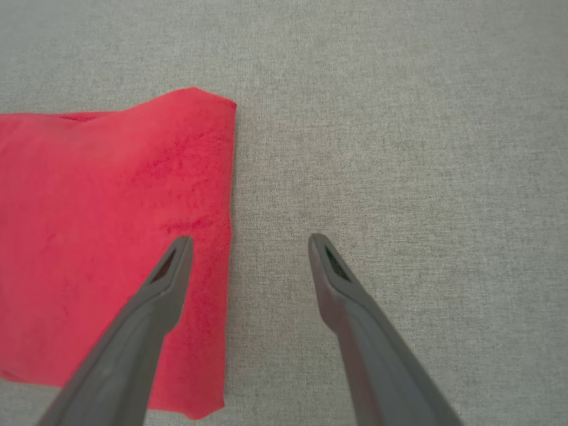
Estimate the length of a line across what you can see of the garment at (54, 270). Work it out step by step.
Real size ~ 15.4 cm
Opposite edges: (50, 385), (61, 114)
Apparent size = sqrt((61 - 50)**2 + (385 - 114)**2) = 271 px
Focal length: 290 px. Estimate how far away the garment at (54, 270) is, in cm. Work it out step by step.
Distance = focal length * real size / apparent size = 290 * 15.4 / 271 = 16.5 cm
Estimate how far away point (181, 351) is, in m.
0.139
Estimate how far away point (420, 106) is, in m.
0.171
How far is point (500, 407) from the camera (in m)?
0.134
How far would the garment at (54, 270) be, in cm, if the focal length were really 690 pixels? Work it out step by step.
Distance = focal length * real size / apparent size = 690 * 15.4 / 271 = 39.2 cm
